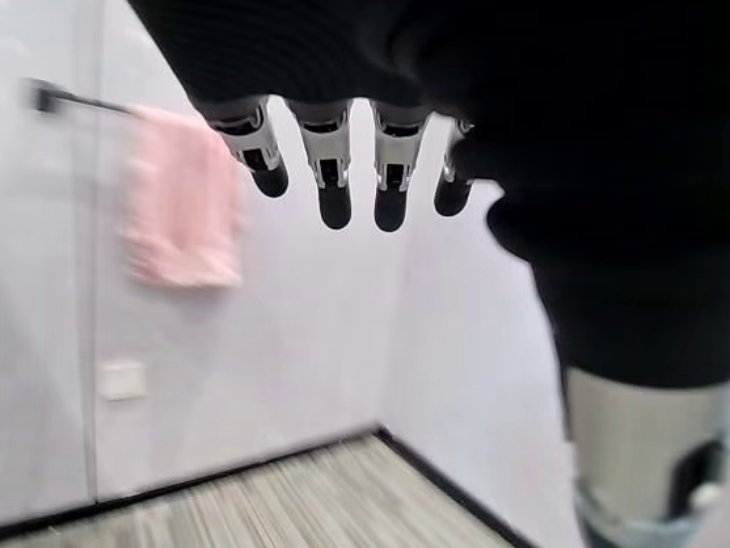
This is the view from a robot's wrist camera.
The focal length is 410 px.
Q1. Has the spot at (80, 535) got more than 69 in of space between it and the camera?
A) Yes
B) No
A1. B) No

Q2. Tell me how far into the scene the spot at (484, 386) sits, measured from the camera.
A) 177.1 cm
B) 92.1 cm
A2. B) 92.1 cm

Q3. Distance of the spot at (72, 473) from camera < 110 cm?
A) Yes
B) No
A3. A) Yes

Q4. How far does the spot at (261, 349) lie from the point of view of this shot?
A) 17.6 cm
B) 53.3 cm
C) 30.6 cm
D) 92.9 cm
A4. D) 92.9 cm

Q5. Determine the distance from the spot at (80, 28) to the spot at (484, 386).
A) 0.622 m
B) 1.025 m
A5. B) 1.025 m

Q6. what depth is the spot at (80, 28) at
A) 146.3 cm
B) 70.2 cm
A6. B) 70.2 cm

